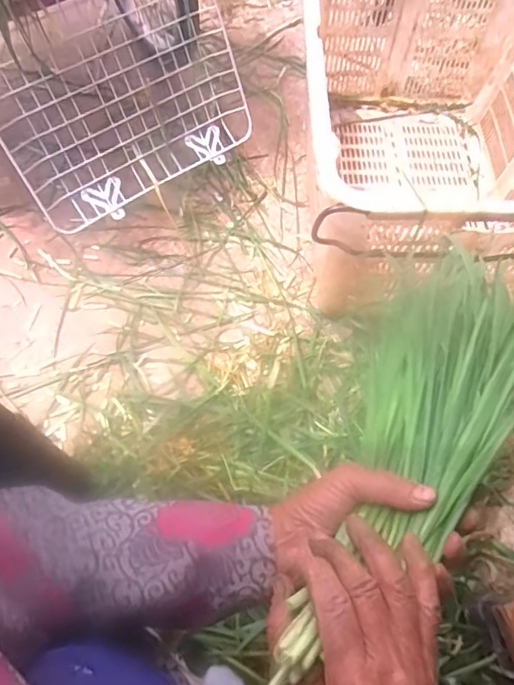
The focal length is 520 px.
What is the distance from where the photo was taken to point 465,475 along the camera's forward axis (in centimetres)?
35.4

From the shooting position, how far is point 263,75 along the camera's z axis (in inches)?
51.90

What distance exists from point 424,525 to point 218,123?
925mm

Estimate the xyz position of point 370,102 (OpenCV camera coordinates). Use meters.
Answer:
(0.276, -0.588, 1.262)

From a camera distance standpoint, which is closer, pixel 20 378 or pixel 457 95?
pixel 20 378

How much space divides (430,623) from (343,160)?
41.08 inches

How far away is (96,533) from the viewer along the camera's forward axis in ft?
1.179

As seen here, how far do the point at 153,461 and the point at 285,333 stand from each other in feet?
1.109

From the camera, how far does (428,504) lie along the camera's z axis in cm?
34.7

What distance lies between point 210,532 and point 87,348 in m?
0.658

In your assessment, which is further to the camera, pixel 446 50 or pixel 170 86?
pixel 446 50

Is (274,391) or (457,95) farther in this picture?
(457,95)

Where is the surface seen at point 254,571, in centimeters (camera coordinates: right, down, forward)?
(-0.2, 15.5, 36.1)

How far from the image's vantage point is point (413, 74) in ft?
4.061

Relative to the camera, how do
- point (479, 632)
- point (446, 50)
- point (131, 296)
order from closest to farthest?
point (479, 632)
point (131, 296)
point (446, 50)

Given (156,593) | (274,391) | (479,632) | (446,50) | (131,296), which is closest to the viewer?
(156,593)

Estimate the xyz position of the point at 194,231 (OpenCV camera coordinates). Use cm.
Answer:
(-13.1, -23.3, 108.4)

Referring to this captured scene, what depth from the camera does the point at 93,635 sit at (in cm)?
33.5

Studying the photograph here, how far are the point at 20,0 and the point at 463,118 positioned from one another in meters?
0.975

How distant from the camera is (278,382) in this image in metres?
0.928

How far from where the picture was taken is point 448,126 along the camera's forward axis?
123.3cm

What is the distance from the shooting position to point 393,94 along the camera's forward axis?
1.274 metres

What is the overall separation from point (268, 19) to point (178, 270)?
85.8 centimetres
